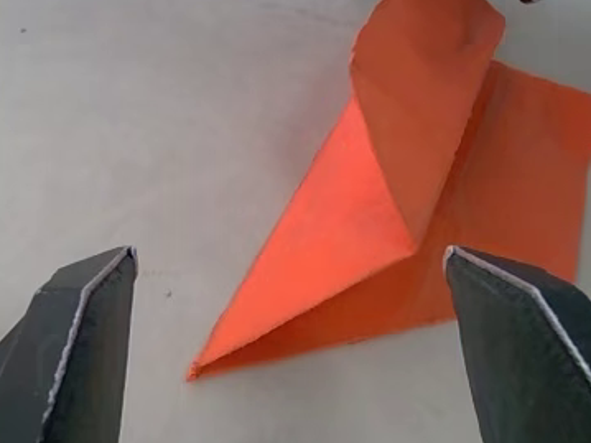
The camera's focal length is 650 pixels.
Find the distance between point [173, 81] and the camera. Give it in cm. 19.3 centimeters
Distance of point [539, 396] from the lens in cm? 7.3 centimeters
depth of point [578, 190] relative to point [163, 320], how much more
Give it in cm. 5.3 centimeters
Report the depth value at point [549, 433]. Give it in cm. 7.1 centimeters
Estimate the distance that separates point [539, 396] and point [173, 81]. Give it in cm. 14.9 centimeters
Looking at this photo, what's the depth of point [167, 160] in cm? 17.2 centimeters
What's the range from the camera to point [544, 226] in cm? 18.2 centimeters
